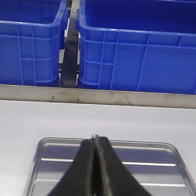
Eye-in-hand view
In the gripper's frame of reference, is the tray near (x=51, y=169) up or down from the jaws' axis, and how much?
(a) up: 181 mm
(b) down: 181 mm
b
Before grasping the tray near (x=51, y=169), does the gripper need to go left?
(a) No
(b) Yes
b
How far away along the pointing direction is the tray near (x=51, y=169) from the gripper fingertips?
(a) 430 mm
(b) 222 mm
b
